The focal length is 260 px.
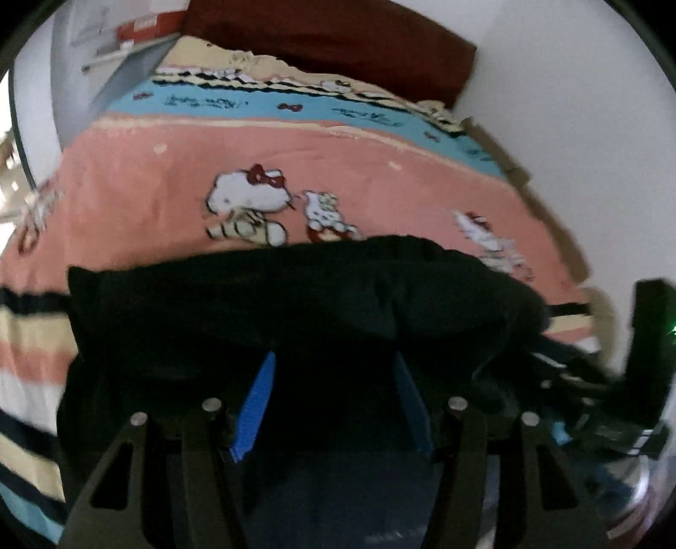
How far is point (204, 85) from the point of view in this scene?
25.02 inches

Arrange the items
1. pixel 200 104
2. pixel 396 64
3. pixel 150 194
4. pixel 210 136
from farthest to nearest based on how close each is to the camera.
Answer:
pixel 396 64
pixel 200 104
pixel 210 136
pixel 150 194

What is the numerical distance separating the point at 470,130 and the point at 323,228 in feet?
4.03

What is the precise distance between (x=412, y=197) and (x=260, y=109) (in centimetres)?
50.1

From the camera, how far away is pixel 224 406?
0.237 feet

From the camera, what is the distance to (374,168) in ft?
1.92

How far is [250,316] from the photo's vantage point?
132mm

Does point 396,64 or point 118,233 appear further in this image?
point 396,64

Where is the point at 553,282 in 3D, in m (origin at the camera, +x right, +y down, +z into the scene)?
(0.655, 0.016, 0.594)

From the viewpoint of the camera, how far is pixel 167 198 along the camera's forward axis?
33.2cm

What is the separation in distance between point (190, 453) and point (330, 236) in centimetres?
38.4

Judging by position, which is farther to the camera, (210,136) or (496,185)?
(496,185)

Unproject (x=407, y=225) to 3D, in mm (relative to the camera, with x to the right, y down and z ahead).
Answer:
(135, -97, 496)

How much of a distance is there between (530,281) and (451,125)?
2.852ft

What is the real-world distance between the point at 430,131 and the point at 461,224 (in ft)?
1.95

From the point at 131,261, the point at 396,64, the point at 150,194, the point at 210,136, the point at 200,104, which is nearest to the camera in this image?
the point at 131,261

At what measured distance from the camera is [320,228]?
1.368 ft

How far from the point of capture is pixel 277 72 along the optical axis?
81.6 cm

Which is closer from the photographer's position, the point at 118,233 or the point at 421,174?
the point at 118,233

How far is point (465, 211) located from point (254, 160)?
0.54 m

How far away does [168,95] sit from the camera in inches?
21.77

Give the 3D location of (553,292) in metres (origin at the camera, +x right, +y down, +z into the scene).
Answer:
(0.627, 0.043, 0.567)

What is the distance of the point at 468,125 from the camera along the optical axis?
1124mm
